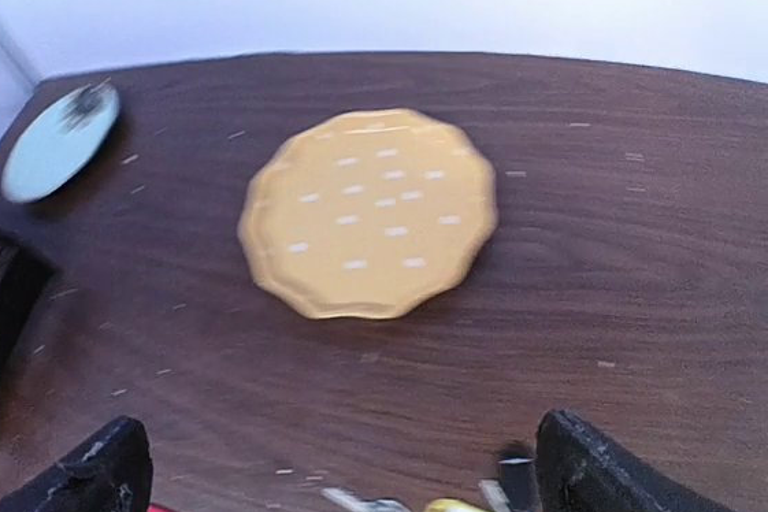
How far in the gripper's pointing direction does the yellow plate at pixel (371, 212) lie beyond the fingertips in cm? 27.2
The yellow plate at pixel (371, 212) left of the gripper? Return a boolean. False
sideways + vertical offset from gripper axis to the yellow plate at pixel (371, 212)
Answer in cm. 2.7 to the right, then 6.9 down
